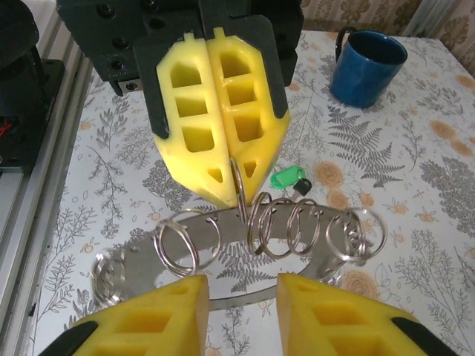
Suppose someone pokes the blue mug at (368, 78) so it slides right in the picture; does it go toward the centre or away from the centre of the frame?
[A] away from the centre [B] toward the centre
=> A
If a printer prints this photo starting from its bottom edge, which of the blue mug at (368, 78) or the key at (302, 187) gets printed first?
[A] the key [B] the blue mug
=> A
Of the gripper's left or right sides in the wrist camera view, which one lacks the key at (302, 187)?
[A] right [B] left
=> B
